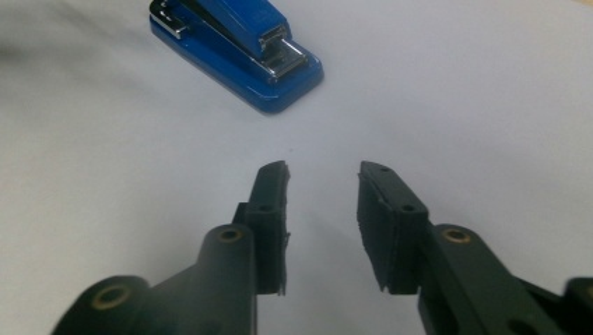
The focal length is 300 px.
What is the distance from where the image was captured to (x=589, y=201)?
0.142 m

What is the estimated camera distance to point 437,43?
0.668ft

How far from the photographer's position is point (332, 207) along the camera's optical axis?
14.4cm

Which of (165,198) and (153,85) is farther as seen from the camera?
(153,85)

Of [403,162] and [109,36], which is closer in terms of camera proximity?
[403,162]

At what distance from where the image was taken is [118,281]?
61mm

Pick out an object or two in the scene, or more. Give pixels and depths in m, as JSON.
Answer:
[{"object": "stapler", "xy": [238, 48], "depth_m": 0.174}]

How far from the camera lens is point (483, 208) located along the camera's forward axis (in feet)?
0.465

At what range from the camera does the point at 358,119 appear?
6.74 inches

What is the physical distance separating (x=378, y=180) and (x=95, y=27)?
0.245 meters

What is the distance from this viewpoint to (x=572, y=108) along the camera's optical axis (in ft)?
0.564

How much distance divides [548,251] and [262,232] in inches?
5.23

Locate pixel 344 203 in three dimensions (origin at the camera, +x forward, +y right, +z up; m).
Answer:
(0.145, 0.024, -0.017)

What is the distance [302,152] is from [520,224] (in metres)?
0.107

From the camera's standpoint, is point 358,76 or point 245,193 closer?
point 245,193

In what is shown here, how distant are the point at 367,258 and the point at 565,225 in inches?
3.65

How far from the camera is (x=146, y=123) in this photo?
174 mm

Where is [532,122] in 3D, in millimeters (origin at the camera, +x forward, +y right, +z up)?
(167, 132, 26)
